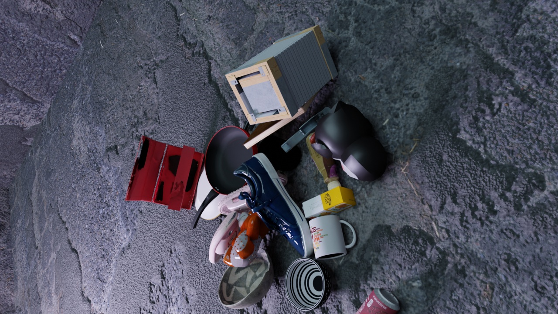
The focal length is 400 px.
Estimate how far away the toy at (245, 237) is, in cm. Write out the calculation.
Opposite edges: (257, 213), (229, 266)
Real size across the view ≈ 16.1 cm
Apparent size = √((257 − 229)² + (266 − 213)²) = 60 px
Distance = focal length × real size ÷ apparent size = 400 × 16.1 ÷ 60 = 107.3 cm
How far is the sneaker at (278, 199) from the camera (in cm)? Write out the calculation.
Opposite edges: (246, 160), (308, 257)
Real size across the view ≈ 28.9 cm
Apparent size = √((308 − 246)² + (257 − 160)²) = 115 px
Distance = focal length × real size ÷ apparent size = 400 × 28.9 ÷ 115 = 100.5 cm
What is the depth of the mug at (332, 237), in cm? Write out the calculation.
Opposite edges: (311, 237), (356, 237)
Real size across the view ≈ 10.8 cm
Apparent size = 356 − 311 = 45 px
Distance = focal length × real size ÷ apparent size = 400 × 10.8 ÷ 45 = 96.0 cm
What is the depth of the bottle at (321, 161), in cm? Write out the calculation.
Opposite edges: (310, 133), (338, 186)
Real size across the view ≈ 15.3 cm
Apparent size = √((338 − 310)² + (186 − 133)²) = 60 px
Distance = focal length × real size ÷ apparent size = 400 × 15.3 ÷ 60 = 102.0 cm
